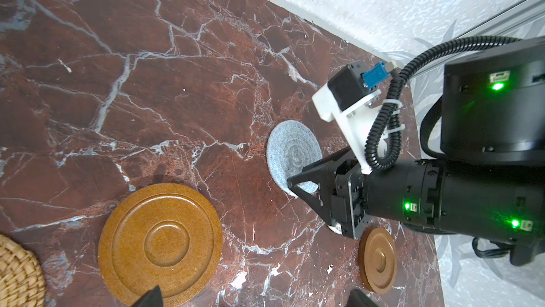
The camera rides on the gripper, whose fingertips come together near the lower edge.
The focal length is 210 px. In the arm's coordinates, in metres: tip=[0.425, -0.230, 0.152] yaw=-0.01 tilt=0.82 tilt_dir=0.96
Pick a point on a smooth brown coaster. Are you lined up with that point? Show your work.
Smooth brown coaster: pixel (160, 247)
Going straight down, the gripper lands at: (182, 260)
Error right in the picture ~ -0.020 m
Error up in the picture ~ 0.014 m
Picture right, in the arm's axes = (cos(yaw), sin(yaw)) = (cos(-0.01), sin(-0.01)) = (1.000, -0.010)
Picture up, in the arm's axes = (-sin(yaw), cos(yaw)) = (0.010, 1.000)
Move = error right * picture right + error up * picture up = -0.020 * (1.000, -0.010) + 0.014 * (0.010, 1.000) = (-0.020, 0.014) m
Goal = tip + move = (0.425, -0.230) + (-0.020, 0.014) = (0.405, -0.216) m
Distance to move = sqrt((-0.020)**2 + 0.014**2) = 0.024 m
Lined up (within 0.02 m)? 0.024 >= 0.02, so no
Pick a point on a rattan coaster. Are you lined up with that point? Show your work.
Rattan coaster: pixel (19, 289)
Going straight down, the gripper lands at: (182, 260)
Error right in the picture ~ -0.112 m
Error up in the picture ~ -0.009 m
Picture right, in the arm's axes = (cos(yaw), sin(yaw)) = (cos(-0.01), sin(-0.01)) = (1.000, -0.010)
Picture up, in the arm's axes = (-sin(yaw), cos(yaw)) = (0.010, 1.000)
Move = error right * picture right + error up * picture up = -0.112 * (1.000, -0.010) + (-0.009) * (0.010, 1.000) = (-0.112, -0.008) m
Goal = tip + move = (0.425, -0.230) + (-0.112, -0.008) = (0.313, -0.238) m
Distance to move = sqrt((-0.112)**2 + (-0.008)**2) = 0.112 m
Lined up (within 0.02 m)? 0.112 >= 0.02, so no
